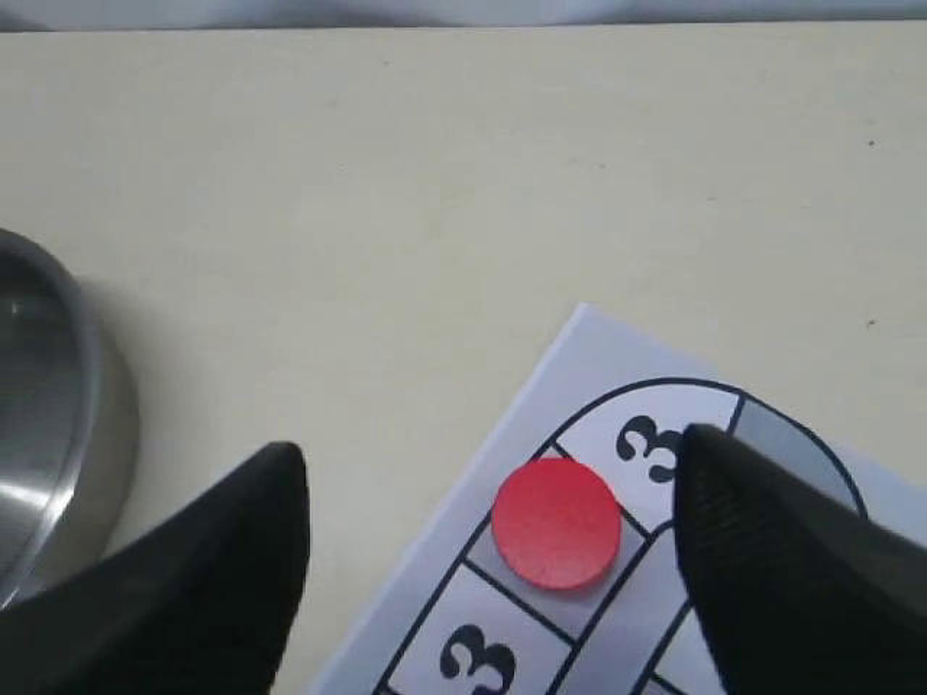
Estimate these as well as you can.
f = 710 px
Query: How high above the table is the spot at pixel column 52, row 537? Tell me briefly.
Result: It's 1.6 inches up.
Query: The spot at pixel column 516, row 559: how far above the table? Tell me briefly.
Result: Its height is 2.1 inches.
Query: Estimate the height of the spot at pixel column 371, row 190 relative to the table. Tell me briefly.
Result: Its height is 0.0 inches.
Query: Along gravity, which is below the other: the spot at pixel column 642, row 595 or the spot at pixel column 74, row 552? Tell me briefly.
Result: It's the spot at pixel column 642, row 595.
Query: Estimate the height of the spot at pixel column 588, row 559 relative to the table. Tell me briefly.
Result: Its height is 2.1 inches.
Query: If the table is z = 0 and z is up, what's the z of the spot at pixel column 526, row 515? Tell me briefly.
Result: It's 2.1 inches up.
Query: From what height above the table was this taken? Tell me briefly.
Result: The camera is at 9.7 inches.
